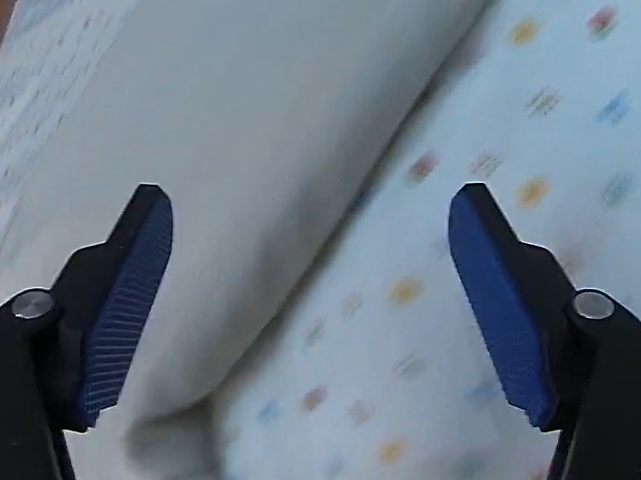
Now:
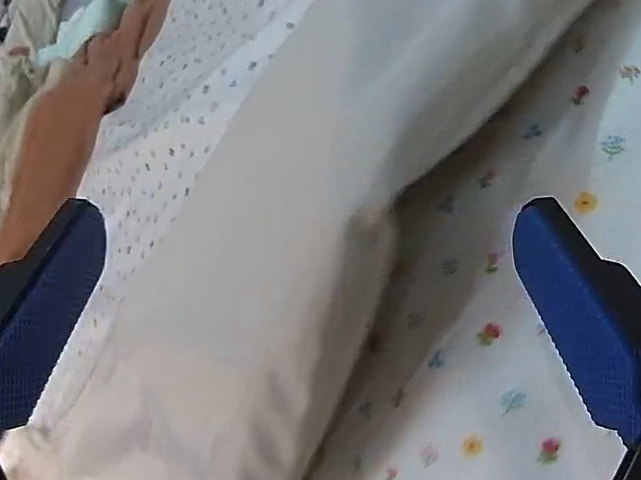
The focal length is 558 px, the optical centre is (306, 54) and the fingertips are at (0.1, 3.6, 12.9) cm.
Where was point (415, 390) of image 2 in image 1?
[339, 235]
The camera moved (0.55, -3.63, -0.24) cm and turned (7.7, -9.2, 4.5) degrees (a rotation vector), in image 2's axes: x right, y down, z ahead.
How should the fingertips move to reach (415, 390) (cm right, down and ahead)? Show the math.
In image 1: (339, 235)
Lens distortion: too large to triangulate
Estimated depth ~ 16.2 cm
Right of the camera ~ 3.7 cm
Down from the camera ~ 11.4 cm
Offset = (right, down, depth) - fingertips = (3.7, 11.4, 16.2) - (0.1, 3.6, 12.9) = (3.6, 7.8, 3.3) cm
Between the fingers? no
